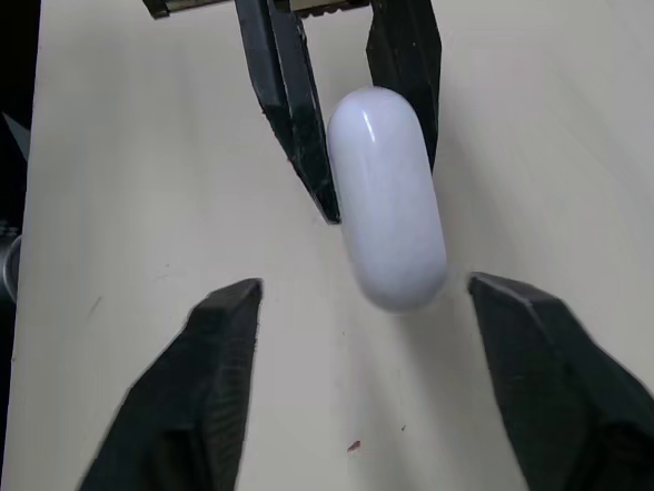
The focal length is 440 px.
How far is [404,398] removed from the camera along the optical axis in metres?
0.196

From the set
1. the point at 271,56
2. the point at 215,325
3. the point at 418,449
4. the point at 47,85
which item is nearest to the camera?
the point at 215,325

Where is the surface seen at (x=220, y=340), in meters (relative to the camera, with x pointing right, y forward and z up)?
(-0.018, 0.073, -0.016)

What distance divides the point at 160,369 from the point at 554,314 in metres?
0.066

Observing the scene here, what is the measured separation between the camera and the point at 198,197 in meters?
0.248

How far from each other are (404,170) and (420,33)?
0.152 feet

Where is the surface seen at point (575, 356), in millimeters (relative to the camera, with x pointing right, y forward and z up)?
(38, 66, -17)

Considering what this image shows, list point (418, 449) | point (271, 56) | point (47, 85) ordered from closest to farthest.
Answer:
1. point (271, 56)
2. point (418, 449)
3. point (47, 85)

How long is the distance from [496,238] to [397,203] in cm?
14.8

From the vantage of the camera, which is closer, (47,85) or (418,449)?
(418,449)

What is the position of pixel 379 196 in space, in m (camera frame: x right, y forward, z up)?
(0.011, 0.093, 0.010)

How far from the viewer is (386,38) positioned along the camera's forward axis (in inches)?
4.89

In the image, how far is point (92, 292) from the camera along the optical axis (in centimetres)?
23.3

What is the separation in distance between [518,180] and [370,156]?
168mm

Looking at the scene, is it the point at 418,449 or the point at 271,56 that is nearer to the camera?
the point at 271,56

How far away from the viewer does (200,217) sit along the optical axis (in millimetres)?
243

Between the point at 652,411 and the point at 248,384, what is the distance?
0.066m

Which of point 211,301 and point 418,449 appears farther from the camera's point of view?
point 418,449

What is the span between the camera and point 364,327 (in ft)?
0.689

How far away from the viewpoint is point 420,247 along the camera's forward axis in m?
0.093

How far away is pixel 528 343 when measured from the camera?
0.074 meters

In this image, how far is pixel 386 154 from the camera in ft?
0.307

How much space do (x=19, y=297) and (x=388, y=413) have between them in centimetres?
20.7
